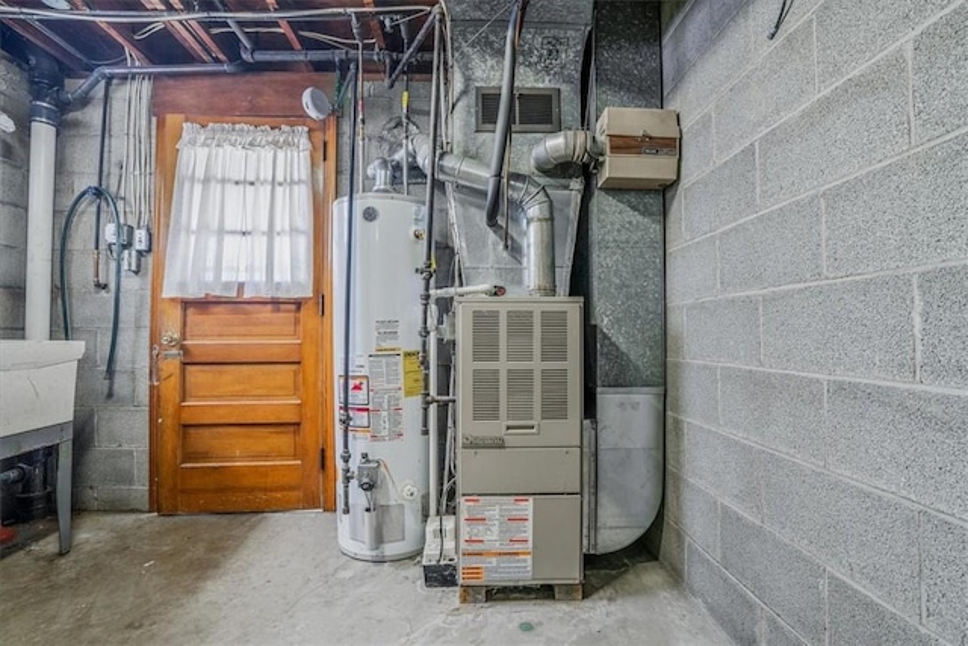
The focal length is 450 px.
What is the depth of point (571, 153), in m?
1.984
